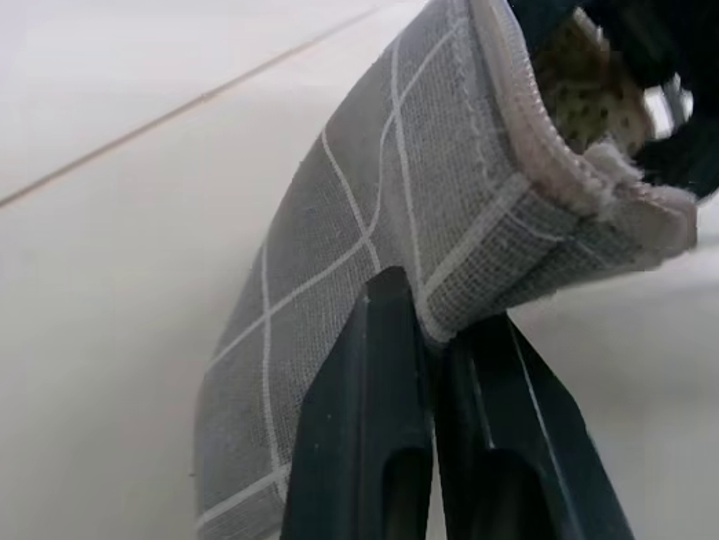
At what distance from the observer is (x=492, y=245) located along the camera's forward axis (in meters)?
0.063

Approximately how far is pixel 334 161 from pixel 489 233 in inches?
3.17

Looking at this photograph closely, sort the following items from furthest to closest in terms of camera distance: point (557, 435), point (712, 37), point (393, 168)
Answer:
1. point (712, 37)
2. point (393, 168)
3. point (557, 435)

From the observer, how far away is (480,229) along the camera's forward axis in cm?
6.3

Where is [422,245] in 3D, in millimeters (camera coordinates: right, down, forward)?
(9, -3, 74)

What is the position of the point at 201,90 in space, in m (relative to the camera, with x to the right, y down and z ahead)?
(-0.099, -0.114, 0.342)

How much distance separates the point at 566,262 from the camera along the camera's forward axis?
65 mm

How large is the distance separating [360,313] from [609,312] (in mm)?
172

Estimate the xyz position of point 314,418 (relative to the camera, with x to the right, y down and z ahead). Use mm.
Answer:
(-5, 17, 64)

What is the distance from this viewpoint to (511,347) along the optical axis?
6.5 cm

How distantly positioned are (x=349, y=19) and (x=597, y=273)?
1.527ft

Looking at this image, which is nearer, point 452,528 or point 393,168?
point 452,528

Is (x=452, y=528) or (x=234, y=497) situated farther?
(x=234, y=497)

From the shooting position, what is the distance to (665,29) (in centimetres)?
13.4

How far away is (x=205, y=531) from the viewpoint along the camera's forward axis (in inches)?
4.57

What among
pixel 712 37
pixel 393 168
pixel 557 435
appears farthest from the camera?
pixel 712 37

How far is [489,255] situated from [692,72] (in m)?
0.118

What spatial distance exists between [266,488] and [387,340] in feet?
0.191

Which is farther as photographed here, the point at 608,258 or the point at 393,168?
the point at 393,168

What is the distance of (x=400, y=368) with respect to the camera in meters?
0.063

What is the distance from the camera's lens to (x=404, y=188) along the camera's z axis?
88mm

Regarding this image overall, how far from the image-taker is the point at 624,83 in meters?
0.143
